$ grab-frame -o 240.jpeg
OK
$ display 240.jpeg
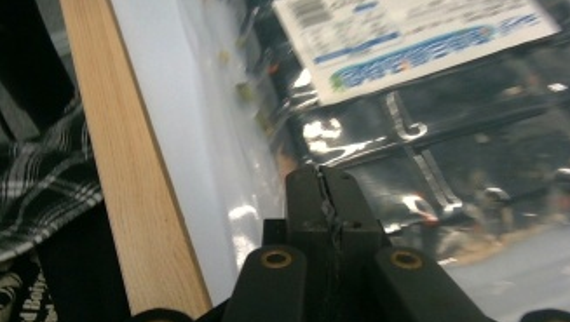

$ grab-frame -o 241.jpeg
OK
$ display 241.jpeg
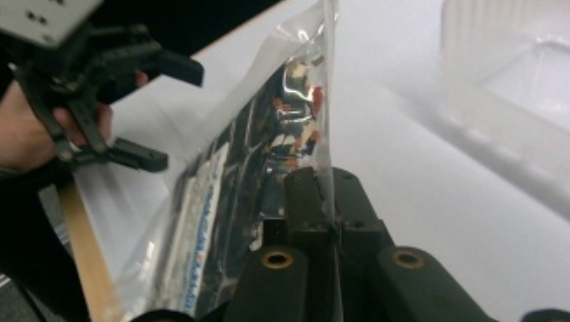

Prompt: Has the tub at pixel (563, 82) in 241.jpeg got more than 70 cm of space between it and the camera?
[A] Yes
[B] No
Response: [B]

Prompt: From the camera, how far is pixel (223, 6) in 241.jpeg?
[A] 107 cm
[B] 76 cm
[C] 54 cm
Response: [A]

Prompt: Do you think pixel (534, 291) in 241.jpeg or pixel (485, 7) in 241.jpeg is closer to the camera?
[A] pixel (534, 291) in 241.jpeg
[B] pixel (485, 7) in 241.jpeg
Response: [A]

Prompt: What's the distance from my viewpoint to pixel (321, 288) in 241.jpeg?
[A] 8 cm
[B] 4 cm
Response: [A]

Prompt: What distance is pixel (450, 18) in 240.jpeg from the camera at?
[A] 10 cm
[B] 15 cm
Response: [B]

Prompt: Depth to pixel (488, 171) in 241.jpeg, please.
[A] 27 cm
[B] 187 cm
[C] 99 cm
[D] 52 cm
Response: [A]

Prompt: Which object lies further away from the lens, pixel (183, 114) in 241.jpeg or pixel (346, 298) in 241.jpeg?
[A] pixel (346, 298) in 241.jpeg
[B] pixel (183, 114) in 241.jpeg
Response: [B]

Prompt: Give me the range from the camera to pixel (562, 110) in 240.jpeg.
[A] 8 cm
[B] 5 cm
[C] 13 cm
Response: [C]

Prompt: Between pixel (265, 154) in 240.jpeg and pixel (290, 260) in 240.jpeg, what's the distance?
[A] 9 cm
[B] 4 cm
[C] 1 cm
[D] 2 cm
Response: [A]

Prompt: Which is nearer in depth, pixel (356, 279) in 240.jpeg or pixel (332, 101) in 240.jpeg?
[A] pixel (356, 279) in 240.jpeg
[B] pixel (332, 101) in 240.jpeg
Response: [A]

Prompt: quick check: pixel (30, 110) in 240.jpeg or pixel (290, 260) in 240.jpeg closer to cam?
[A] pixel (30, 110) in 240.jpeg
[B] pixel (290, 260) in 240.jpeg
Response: [B]

